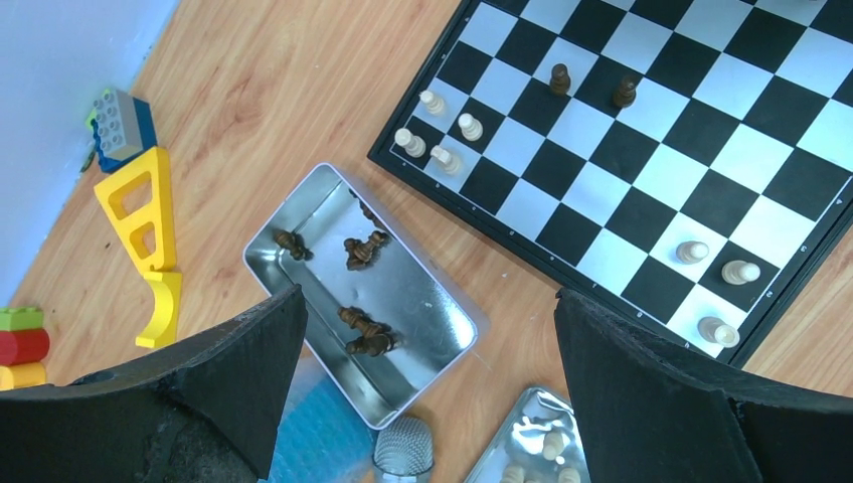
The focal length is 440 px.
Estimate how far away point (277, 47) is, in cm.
43.5
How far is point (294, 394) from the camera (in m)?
0.322
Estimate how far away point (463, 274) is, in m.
0.363
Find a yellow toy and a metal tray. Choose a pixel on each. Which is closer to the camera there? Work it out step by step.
Yellow toy: pixel (146, 168), depth ~ 45.5 cm
Metal tray: pixel (406, 294), depth ~ 37.5 cm
Comparison: 37.5 < 45.5
Answer: metal tray
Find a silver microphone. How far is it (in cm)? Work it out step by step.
Position in the image: (403, 442)
Opposite edges: (375, 449), (432, 449)
Apparent size = 432 - 375 = 57 px
True size ~ 4.3 cm
Depth = focal length * true size / apparent size = 440 * 4.3 / 57 = 33.2 cm
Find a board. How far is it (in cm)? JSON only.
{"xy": [593, 183], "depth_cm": 31.6}
